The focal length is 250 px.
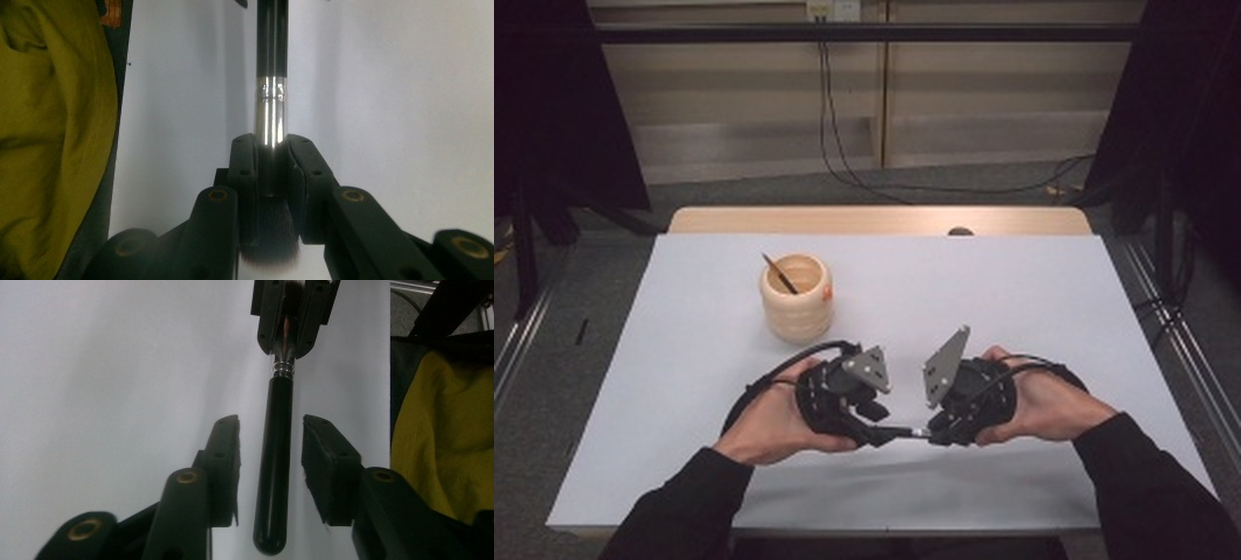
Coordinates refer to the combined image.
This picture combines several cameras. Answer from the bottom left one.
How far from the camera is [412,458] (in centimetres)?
24.3

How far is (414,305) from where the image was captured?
1053mm

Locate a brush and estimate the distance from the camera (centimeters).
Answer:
(278, 455), 9.8 centimeters

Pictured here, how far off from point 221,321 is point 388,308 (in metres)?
0.148

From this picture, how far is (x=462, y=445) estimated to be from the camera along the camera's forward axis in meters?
0.234

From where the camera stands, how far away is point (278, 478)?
9.3 cm

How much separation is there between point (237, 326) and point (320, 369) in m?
0.076

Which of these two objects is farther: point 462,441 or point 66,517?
point 462,441

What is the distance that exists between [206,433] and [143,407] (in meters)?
0.049

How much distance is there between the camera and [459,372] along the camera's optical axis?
273 millimetres

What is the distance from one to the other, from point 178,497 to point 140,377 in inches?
5.81

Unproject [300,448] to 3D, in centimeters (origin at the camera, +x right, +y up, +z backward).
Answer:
(3.9, -2.0, -17.7)

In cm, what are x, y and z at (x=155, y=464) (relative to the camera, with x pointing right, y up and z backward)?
(-6.0, -3.0, -16.7)

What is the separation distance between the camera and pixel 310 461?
0.302ft

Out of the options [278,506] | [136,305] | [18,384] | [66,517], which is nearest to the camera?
[278,506]

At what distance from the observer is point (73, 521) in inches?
2.23

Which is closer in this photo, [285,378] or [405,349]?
[285,378]

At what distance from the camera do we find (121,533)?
61mm
